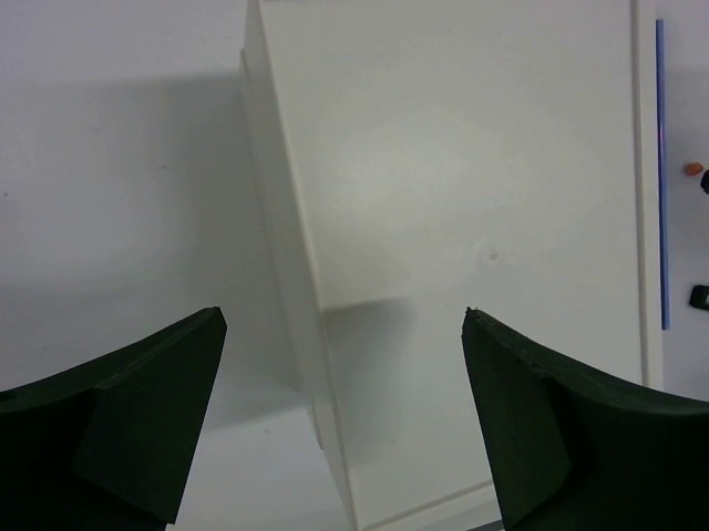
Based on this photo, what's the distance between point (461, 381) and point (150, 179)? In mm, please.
232 millimetres.

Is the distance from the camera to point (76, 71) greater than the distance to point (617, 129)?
Yes.

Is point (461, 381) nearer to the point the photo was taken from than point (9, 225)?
Yes.

